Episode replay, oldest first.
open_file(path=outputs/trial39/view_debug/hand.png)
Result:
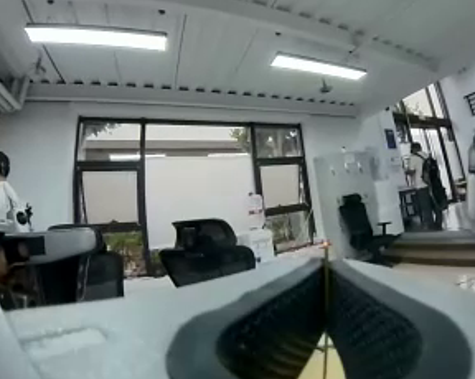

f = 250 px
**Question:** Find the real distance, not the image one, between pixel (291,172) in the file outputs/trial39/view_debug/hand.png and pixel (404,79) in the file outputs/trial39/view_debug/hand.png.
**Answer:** Around 2.72 meters

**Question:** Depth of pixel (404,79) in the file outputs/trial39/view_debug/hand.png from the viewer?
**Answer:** Around 3.31 meters

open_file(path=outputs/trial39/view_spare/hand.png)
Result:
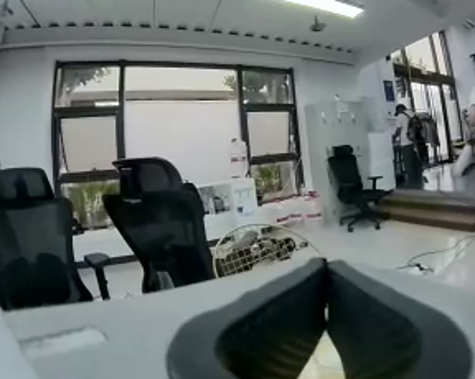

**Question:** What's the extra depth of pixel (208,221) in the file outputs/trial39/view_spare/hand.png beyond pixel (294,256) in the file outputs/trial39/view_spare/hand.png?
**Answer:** Around 1.01 meters

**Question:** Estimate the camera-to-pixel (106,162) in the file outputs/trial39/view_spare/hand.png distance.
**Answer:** Around 3.67 meters

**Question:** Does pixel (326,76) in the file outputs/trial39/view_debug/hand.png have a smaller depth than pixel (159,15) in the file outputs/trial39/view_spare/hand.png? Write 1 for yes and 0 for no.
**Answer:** 0

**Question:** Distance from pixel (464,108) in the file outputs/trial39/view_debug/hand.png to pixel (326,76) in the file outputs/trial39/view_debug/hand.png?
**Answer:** Around 6.20 meters

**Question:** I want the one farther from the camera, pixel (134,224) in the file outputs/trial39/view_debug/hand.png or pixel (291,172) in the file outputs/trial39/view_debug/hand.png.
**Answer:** Pixel (291,172) in the file outputs/trial39/view_debug/hand.png

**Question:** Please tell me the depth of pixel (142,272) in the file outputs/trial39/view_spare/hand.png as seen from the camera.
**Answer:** Around 3.08 meters

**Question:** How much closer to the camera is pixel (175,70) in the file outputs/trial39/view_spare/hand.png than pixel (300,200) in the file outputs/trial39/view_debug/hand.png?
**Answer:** 0.89 meters

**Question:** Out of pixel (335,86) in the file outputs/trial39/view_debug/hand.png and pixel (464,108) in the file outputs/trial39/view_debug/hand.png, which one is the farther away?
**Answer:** Pixel (464,108) in the file outputs/trial39/view_debug/hand.png

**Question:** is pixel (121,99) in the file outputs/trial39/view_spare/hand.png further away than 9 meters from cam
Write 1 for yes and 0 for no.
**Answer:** 0

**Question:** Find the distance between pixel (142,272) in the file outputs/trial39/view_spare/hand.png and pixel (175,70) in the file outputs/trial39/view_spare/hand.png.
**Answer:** Around 2.91 meters

